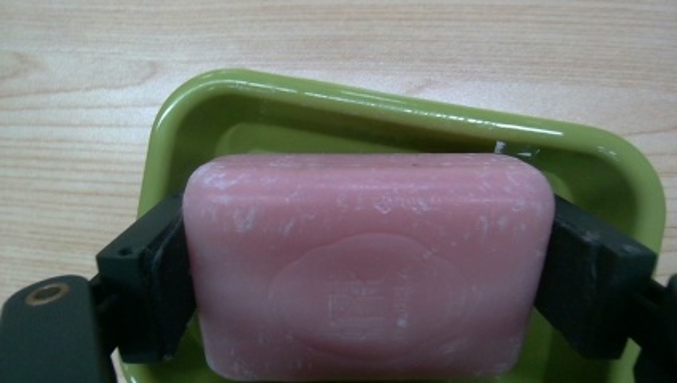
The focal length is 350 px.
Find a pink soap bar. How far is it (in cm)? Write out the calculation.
Location: (368, 254)
Opposite edges: (192, 268), (540, 268)
Apparent size = 540 - 192 = 348 px
True size ≈ 7.2 cm
Distance = focal length · true size / apparent size = 350 · 7.2 / 348 = 7.2 cm
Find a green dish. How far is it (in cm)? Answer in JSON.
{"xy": [233, 112], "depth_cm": 9.7}
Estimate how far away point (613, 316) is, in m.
0.064
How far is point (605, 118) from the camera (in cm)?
11.8
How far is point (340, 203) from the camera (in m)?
0.064
